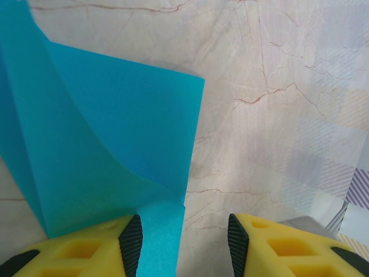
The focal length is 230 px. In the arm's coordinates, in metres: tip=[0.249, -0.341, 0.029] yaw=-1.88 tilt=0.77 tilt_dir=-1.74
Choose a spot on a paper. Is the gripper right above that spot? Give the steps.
Paper: pixel (98, 133)
Where the gripper would land: (165, 211)
Gap right in the image ≈ -0.024 m
Gap up in the image ≈ 0.043 m
Image right, in the arm's axes = (cos(yaw), sin(yaw)) = (cos(-1.88), sin(-1.88)) = (-0.304, -0.953)
Image up, in the arm's axes = (-sin(yaw), cos(yaw)) = (0.953, -0.304)
Move = gap right · image right + gap up · image up = -0.024 · (-0.304, -0.953) + 0.043 · (0.953, -0.304) = (0.048, 0.010) m
Target = tip + move = (0.249, -0.341) + (0.048, 0.010) = (0.297, -0.331) m
Distance to move = √(0.048² + 0.010²) = 0.049 m
Lined up (within 0.02 m)? 0.049 ≥ 0.02, so no
